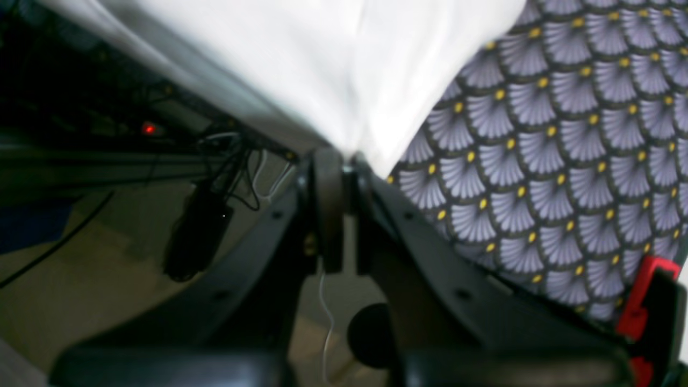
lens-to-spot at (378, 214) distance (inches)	3.4
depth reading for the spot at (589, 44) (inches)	6.9
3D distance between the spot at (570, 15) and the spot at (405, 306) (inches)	8.0
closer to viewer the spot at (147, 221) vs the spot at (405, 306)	spot at (405, 306)
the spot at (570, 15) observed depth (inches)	6.8
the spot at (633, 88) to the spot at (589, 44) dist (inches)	1.6
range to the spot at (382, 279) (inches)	3.5
